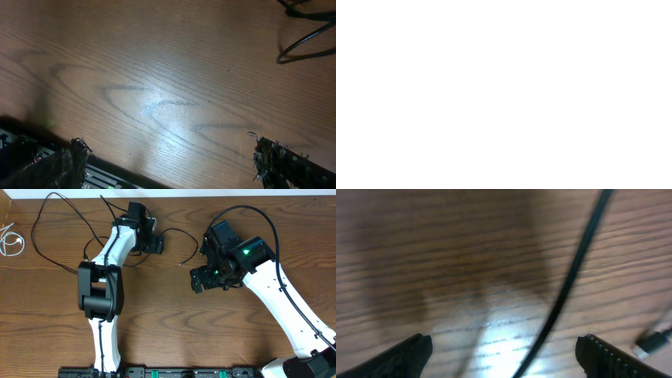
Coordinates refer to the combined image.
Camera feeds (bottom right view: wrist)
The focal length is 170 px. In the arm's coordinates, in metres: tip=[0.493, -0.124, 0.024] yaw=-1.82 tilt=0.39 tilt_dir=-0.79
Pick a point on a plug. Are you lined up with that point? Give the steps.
Plug: pixel (651, 342)
Where the gripper would land: (495, 326)
Error right in the picture ~ 0.138 m
Error up in the picture ~ -0.024 m
Picture right, in the arm's axes = (cos(yaw), sin(yaw)) = (cos(-1.82), sin(-1.82)) = (-0.247, -0.969)
Picture up, in the arm's axes = (-sin(yaw), cos(yaw)) = (0.969, -0.247)
Move = error right * picture right + error up * picture up = 0.138 * (-0.247, -0.969) + (-0.024) * (0.969, -0.247) = (-0.057, -0.128) m
Target = tip + move = (0.493, -0.124) + (-0.057, -0.128) = (0.436, -0.252) m
Distance to move = sqrt((-0.057)**2 + (-0.128)**2) = 0.140 m
Lined up (within 0.02 m)? 0.140 >= 0.02, so no
